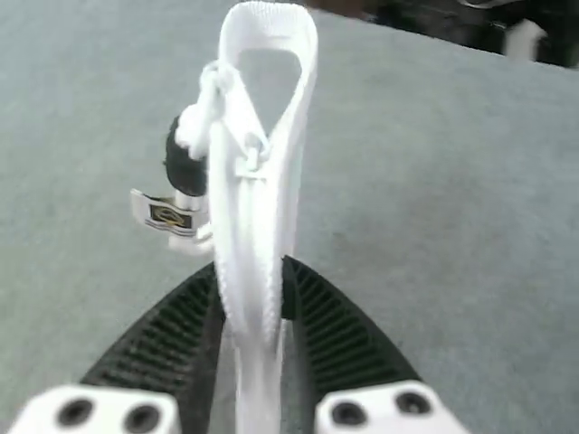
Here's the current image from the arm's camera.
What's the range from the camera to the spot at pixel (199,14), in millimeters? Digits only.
445
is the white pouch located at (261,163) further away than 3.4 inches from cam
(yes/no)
yes
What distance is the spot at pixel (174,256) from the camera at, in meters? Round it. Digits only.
0.35
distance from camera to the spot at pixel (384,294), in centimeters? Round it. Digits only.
34
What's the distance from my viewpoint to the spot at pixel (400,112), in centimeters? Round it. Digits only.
40
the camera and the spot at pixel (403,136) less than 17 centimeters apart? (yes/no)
no
